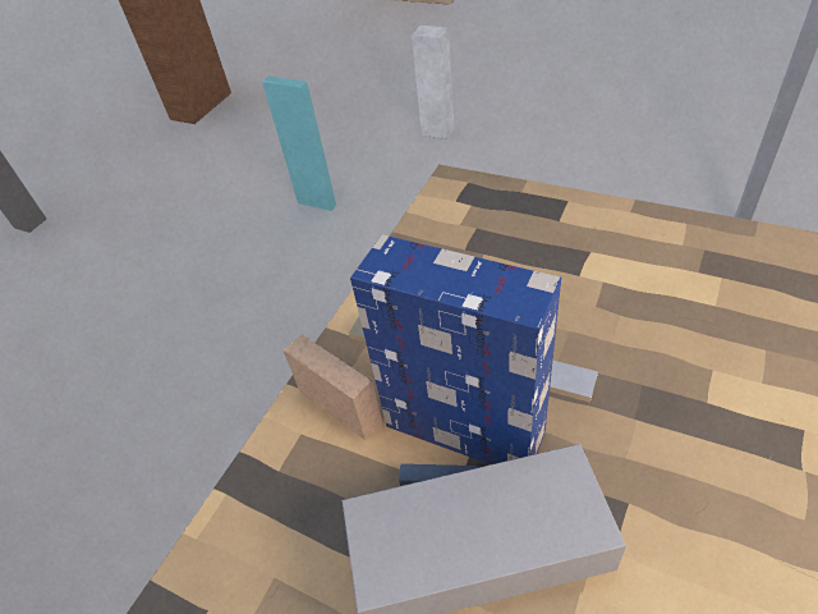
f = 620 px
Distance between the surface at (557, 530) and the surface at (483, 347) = 5 in
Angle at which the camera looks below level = 47°
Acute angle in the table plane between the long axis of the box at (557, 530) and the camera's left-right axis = 11°
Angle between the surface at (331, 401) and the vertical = 0°
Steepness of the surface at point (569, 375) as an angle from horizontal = 0°
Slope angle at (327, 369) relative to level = 0°
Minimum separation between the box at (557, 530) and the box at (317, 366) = 3 in
